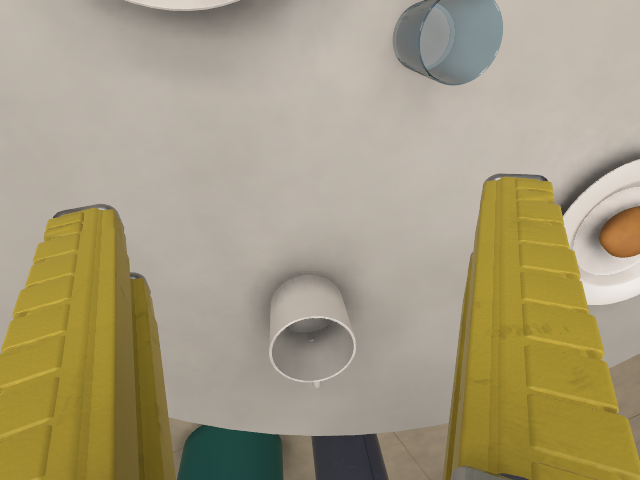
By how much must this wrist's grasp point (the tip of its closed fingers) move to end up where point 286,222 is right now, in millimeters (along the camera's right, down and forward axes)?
(-34, -21, 326)

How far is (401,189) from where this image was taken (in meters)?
0.47

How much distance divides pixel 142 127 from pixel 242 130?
3.96 inches

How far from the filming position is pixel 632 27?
41.4cm

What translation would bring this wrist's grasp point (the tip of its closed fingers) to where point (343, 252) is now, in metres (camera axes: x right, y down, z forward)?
(0.036, 0.016, 0.355)

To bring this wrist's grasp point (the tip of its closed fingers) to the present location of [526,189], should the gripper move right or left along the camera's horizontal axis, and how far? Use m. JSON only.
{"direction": "right", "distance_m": 0.069}

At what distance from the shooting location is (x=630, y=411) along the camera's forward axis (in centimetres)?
200.1

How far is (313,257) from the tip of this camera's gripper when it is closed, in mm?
354

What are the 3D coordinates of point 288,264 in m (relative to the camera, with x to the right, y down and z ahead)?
(-0.040, 0.031, 0.500)

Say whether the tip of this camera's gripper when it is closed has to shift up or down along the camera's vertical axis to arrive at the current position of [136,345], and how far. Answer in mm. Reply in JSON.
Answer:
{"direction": "down", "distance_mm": 32}

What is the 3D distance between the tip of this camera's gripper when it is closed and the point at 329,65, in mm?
307

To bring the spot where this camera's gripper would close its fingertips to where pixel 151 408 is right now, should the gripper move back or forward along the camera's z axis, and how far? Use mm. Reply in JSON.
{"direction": "back", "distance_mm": 44}

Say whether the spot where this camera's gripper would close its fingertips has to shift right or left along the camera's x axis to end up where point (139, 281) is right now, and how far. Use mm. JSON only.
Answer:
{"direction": "left", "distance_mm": 61}

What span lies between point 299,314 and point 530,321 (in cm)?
37.0

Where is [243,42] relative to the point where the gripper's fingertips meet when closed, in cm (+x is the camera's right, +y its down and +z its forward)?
(-6.7, -18.9, 23.3)

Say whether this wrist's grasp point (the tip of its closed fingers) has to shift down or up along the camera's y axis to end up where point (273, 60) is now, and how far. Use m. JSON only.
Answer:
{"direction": "up", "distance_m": 0.177}

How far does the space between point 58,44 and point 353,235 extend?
13.98 inches

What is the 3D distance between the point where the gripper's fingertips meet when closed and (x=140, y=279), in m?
0.06

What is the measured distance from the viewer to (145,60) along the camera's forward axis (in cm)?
37.8

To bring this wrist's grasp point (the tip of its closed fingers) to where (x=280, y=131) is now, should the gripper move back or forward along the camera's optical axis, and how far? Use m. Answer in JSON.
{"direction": "forward", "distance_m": 0.276}
